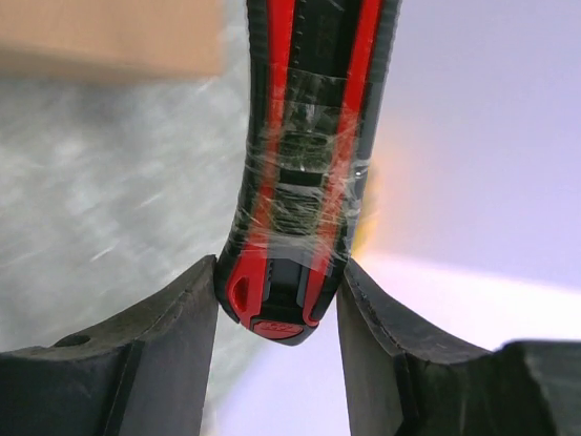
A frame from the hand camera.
(1) Give the depth of point x=480, y=169 relative to the camera. Tell me briefly.
Solution: Seen from the camera, point x=480, y=169 lies at a depth of 586 mm.
(2) If you stretched a string from point x=308, y=257 straight to point x=49, y=257, how long would it be? Tell me briefly.
Solution: Point x=49, y=257 lies at a distance from point x=308, y=257 of about 257 mm.
(3) How far is it from point x=480, y=169 over to point x=369, y=236? Tell me briefly.
Solution: The actual distance between point x=480, y=169 and point x=369, y=236 is close to 225 mm.
(4) Which one's further back, point x=314, y=50 or point x=369, y=236? Tell me briefly.
Solution: Given point x=314, y=50 and point x=369, y=236, the farther one from the lens is point x=369, y=236.
(5) How far away does point x=308, y=257 sit from the point where this was shot? Tell me briefly.
Solution: Point x=308, y=257 is at a depth of 122 mm.
